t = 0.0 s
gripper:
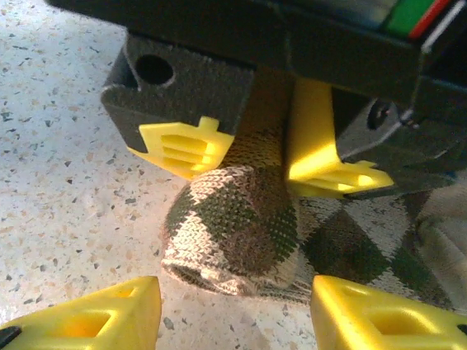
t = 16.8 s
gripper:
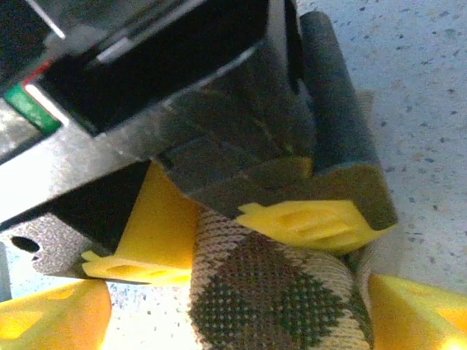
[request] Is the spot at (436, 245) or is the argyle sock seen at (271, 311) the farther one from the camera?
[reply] spot at (436, 245)
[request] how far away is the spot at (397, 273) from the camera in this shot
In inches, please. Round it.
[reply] 4
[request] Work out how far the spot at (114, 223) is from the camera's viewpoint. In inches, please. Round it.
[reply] 3
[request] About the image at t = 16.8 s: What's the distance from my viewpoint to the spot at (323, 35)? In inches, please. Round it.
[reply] 3
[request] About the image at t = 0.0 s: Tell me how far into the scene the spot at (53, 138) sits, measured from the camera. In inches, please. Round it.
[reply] 5
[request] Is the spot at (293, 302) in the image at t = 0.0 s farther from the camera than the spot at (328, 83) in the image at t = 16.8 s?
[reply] yep
